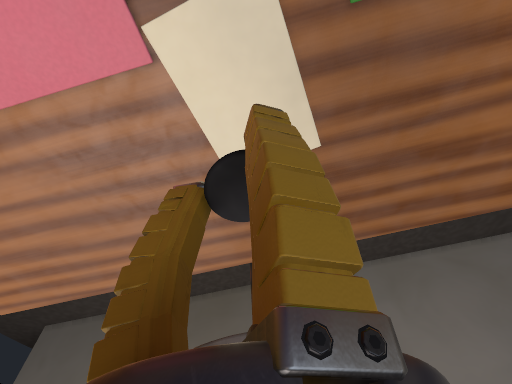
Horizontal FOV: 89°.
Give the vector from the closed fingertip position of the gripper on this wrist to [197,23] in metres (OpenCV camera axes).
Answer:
(-0.051, -0.158, 0.110)

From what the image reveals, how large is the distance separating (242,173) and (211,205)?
0.080ft

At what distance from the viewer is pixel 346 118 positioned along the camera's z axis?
324 mm

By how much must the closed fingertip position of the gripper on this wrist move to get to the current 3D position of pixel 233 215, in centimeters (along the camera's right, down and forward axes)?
(-0.7, 1.7, 0.2)

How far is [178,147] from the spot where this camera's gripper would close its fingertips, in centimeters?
22.2

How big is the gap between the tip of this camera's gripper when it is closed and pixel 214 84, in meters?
0.19

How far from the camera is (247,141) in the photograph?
0.349 ft

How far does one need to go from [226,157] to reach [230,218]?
3.6 cm

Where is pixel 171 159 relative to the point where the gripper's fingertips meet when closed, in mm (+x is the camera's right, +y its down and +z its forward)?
(-106, -39, 204)

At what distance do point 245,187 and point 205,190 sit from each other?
20 mm

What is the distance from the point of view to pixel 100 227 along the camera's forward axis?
0.41 m

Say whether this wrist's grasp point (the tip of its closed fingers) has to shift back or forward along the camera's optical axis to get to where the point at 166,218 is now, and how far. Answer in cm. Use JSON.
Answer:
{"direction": "back", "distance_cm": 1.9}

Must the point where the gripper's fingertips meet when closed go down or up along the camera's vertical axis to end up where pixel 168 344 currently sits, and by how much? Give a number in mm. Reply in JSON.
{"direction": "down", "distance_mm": 50}

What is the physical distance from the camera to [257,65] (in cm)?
27.8

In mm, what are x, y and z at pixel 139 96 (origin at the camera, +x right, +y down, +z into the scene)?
(-130, -107, 293)

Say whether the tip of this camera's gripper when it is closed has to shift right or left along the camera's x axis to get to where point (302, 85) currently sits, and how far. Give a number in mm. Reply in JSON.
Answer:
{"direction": "right", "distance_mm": 57}

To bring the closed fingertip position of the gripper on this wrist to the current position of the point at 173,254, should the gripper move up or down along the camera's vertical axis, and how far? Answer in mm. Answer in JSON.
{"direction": "down", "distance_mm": 29}

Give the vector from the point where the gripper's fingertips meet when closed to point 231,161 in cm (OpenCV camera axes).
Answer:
(-0.7, -1.0, -1.6)

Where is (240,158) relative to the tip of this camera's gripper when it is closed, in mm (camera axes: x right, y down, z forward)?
(-2, -12, -16)

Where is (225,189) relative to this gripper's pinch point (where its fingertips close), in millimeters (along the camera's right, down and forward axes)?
(-10, 3, -8)
